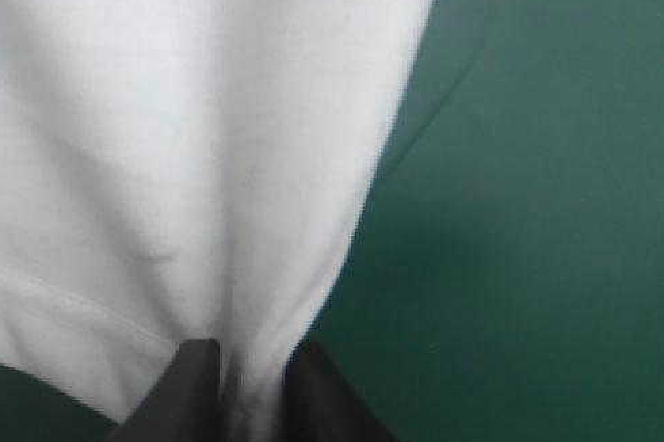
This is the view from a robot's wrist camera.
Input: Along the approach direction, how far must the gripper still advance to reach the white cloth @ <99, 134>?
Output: 0.028 m forward.
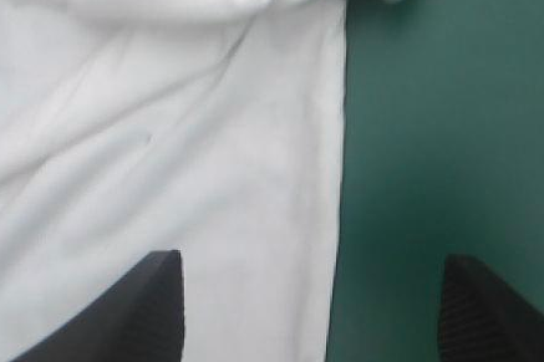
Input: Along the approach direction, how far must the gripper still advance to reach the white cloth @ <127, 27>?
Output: 0.148 m forward.
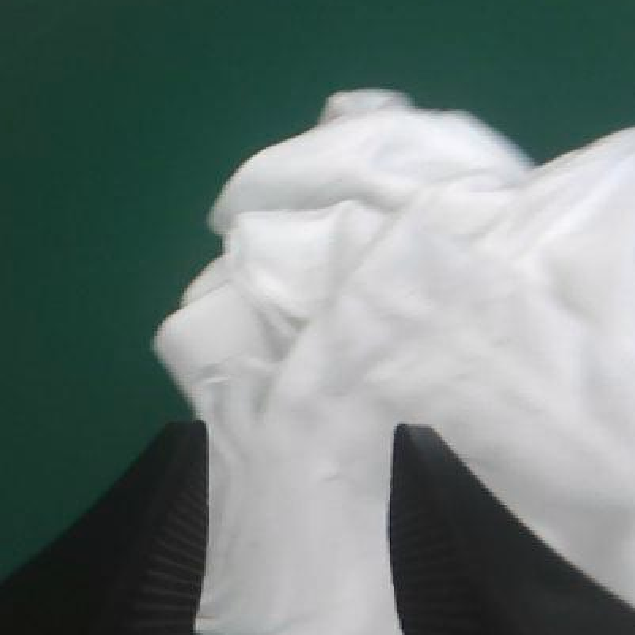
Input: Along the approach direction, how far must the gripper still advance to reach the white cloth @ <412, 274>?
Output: 0.129 m forward.
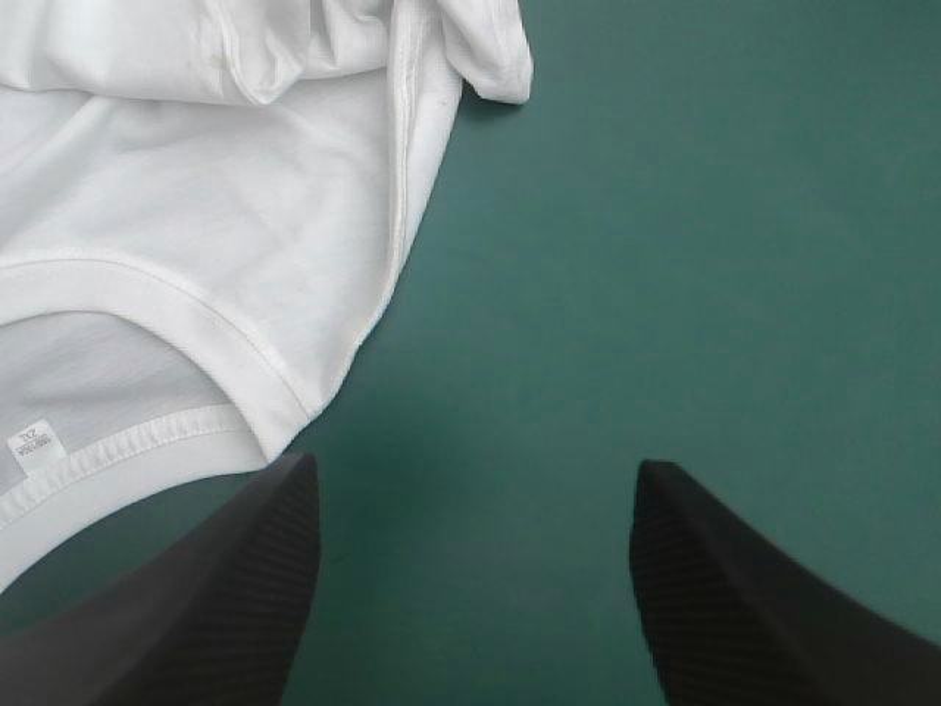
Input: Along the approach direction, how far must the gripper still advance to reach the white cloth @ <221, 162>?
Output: 0.186 m forward.
